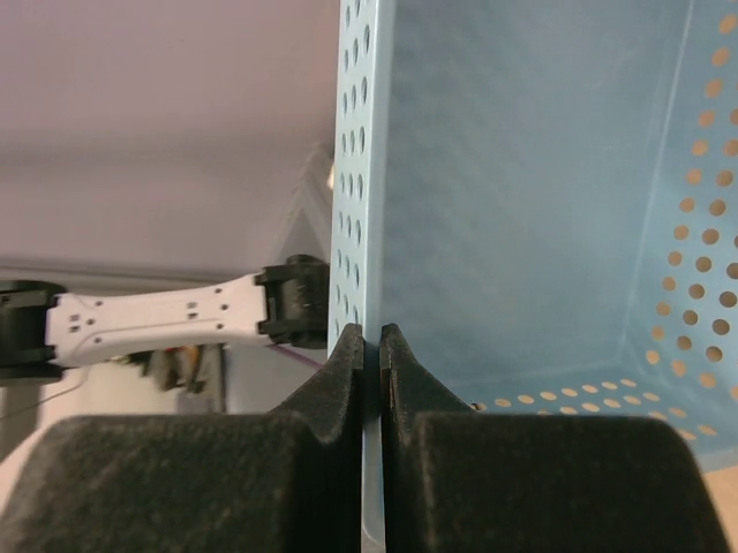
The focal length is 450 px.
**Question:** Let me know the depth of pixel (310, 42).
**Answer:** Depth: 0.555 m.

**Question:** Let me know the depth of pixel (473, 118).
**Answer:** Depth: 0.213 m.

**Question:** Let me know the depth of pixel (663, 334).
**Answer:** Depth: 0.248 m.

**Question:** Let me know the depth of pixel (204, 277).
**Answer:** Depth: 0.774 m.

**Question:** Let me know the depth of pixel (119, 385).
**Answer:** Depth: 1.528 m.

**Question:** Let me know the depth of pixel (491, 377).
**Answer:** Depth: 0.246 m.

